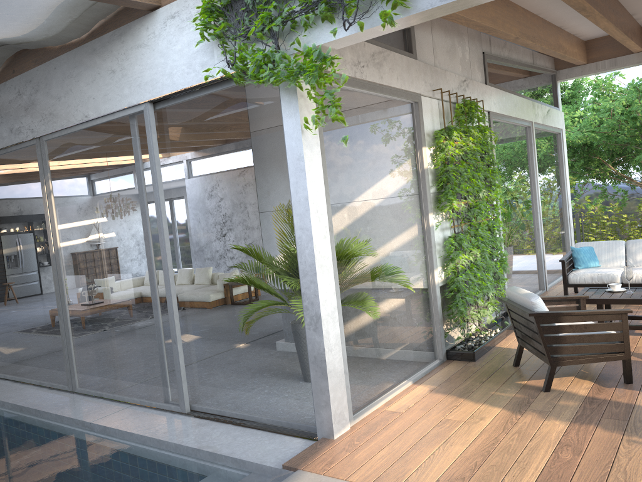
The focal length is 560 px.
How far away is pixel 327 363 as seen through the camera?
3929mm

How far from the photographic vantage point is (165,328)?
495cm

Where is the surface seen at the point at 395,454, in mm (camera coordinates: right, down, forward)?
(483, 1385, 3618)

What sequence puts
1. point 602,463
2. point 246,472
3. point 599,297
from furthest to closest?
point 599,297
point 246,472
point 602,463

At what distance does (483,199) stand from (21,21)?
4860 millimetres

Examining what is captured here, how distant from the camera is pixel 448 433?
152 inches

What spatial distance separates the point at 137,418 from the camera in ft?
16.1

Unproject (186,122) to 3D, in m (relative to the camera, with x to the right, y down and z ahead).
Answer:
(-1.12, -0.99, 4.63)

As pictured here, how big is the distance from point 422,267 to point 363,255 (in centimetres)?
106

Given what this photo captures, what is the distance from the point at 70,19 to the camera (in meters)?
4.87

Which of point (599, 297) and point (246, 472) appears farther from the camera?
point (599, 297)

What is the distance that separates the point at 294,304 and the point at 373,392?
1047 mm

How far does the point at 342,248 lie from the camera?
4262 millimetres

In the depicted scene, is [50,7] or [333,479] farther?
[50,7]

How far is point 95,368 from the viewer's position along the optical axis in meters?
5.67

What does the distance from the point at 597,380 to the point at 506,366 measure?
817mm

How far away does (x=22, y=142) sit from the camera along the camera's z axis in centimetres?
604

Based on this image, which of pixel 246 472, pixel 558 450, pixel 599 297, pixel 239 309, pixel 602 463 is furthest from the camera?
pixel 599 297

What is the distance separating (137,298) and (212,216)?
1221mm

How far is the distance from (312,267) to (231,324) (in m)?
1.07

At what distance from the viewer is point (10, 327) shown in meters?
6.66

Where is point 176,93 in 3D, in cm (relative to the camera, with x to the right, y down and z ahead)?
(-118, -121, 455)

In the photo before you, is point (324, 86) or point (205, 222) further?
point (205, 222)
